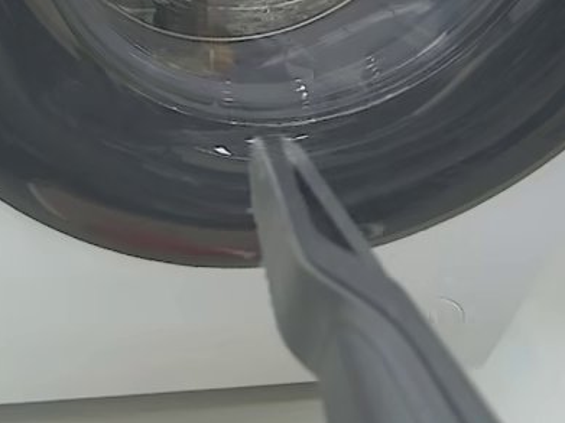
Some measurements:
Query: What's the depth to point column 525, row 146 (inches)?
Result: 20.3
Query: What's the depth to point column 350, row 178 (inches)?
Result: 19.1
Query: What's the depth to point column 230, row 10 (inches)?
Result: 17.4
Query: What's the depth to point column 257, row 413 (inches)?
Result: 28.5
